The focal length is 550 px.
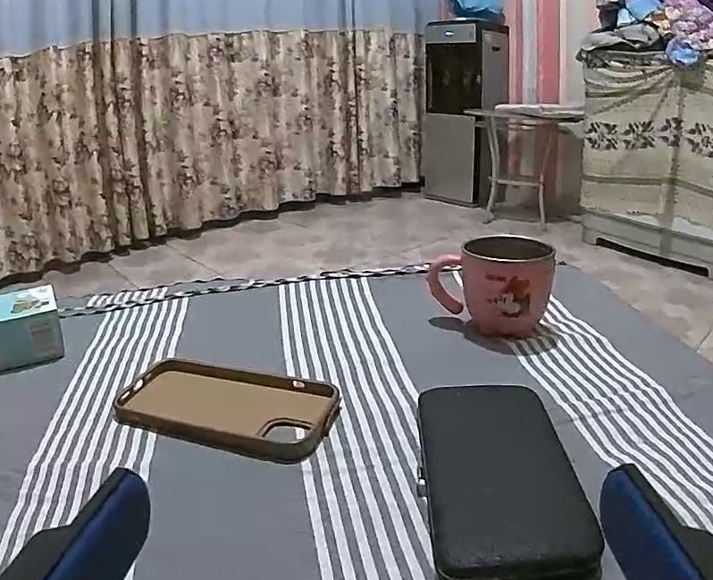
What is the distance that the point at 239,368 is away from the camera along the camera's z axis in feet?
1.358

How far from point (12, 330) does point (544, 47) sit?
2.926 m

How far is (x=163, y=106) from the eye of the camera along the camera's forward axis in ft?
7.525

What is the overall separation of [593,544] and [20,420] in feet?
1.232

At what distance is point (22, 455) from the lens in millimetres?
304

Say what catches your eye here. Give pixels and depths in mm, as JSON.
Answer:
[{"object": "pink mug", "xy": [498, 285], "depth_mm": 424}, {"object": "black case", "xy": [504, 483], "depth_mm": 260}, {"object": "teal tissue box", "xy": [6, 330], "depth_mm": 404}, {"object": "brown phone case", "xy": [230, 407], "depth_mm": 358}]

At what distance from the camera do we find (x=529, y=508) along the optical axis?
242 millimetres

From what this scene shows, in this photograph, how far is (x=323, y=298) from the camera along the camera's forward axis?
528mm

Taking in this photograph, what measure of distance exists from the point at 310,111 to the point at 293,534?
2751 mm

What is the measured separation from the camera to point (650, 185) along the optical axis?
198.7 centimetres

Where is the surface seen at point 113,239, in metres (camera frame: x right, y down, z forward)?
(-1.085, -0.233, 2.305)

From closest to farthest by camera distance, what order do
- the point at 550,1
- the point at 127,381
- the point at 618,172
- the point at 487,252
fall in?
1. the point at 127,381
2. the point at 487,252
3. the point at 618,172
4. the point at 550,1

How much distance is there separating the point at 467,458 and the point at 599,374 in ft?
0.531

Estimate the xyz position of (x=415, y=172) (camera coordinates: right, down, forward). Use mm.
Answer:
(352, -702, 3248)

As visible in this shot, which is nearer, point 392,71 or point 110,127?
point 110,127

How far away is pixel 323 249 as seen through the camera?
7.530ft

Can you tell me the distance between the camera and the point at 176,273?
6.937 ft

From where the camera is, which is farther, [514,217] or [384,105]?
[384,105]
